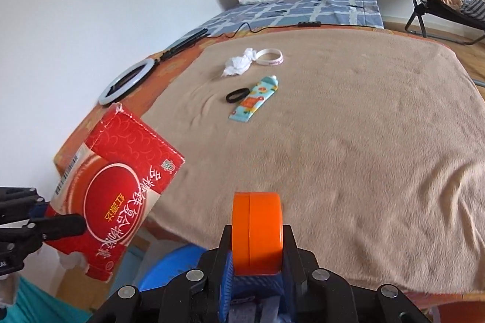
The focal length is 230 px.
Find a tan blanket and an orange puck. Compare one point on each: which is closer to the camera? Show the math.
Tan blanket: at (373, 157), depth ≈ 22.1 cm
Orange puck: at (258, 233), depth ≈ 10.1 cm
Comparison: 10.1 < 22.1
Closer to the camera: orange puck
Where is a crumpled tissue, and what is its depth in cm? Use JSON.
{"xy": [238, 63], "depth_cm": 38.7}
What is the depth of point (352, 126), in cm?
25.6
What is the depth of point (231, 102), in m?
0.35
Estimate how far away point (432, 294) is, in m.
0.13
